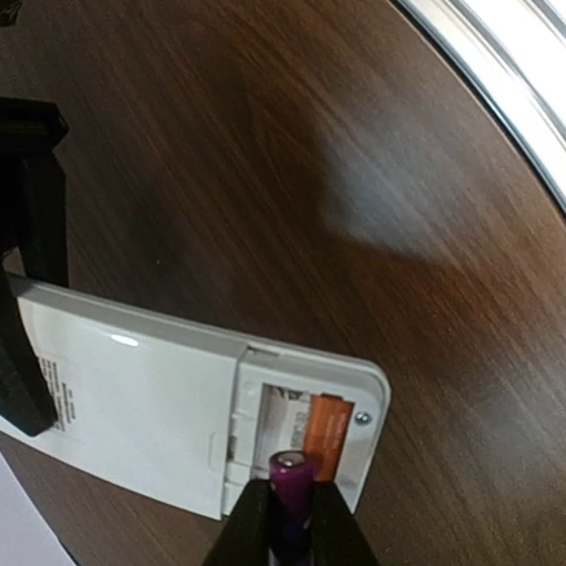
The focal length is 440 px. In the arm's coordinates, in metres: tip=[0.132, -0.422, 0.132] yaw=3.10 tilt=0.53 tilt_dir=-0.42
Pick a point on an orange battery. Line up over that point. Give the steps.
Orange battery: pixel (328, 429)
Going straight down, the gripper lands at: (290, 498)
Gap right in the image ≈ 0.003 m
Gap up in the image ≈ 0.014 m
Image right, in the arm's axes = (cos(yaw), sin(yaw)) = (cos(3.10), sin(3.10)) = (-0.999, 0.042)
Image up, in the arm's axes = (-sin(yaw), cos(yaw)) = (-0.042, -0.999)
Move = gap right × image right + gap up × image up = 0.003 × (-0.999, 0.042) + 0.014 × (-0.042, -0.999) = (-0.004, -0.014) m
Goal = tip + move = (0.132, -0.422) + (-0.004, -0.014) = (0.128, -0.436) m
Length of the move = √((-0.004)² + (-0.014)²) = 0.015 m
Lined up before moving (within 0.02 m)? 0.015 < 0.02, so yes
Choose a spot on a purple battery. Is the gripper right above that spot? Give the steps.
Purple battery: pixel (291, 478)
Going straight down, the gripper lands at: (290, 498)
Gap right in the image ≈ 0.003 m
Gap up in the image ≈ 0.013 m
Image right, in the arm's axes = (cos(yaw), sin(yaw)) = (cos(3.10), sin(3.10)) = (-0.999, 0.042)
Image up, in the arm's axes = (-sin(yaw), cos(yaw)) = (-0.042, -0.999)
Move = gap right × image right + gap up × image up = 0.003 × (-0.999, 0.042) + 0.013 × (-0.042, -0.999) = (-0.004, -0.013) m
Goal = tip + move = (0.132, -0.422) + (-0.004, -0.013) = (0.128, -0.435) m
Length of the move = √((-0.004)² + (-0.013)²) = 0.014 m
Lined up (within 0.02 m)? 0.014 < 0.02, so yes
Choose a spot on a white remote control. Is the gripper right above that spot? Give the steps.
White remote control: pixel (140, 397)
Going straight down, the gripper lands at: (290, 498)
Gap right in the image ≈ -0.040 m
Gap up in the image ≈ 0.019 m
Image right, in the arm's axes = (cos(yaw), sin(yaw)) = (cos(3.10), sin(3.10)) = (-0.999, 0.042)
Image up, in the arm's axes = (-sin(yaw), cos(yaw)) = (-0.042, -0.999)
Move = gap right × image right + gap up × image up = -0.040 × (-0.999, 0.042) + 0.019 × (-0.042, -0.999) = (0.039, -0.021) m
Goal = tip + move = (0.132, -0.422) + (0.039, -0.021) = (0.171, -0.443) m
Length of the move = √(0.039² + (-0.021)²) = 0.044 m
Lined up (within 0.02 m)? 0.044 ≥ 0.02, so no
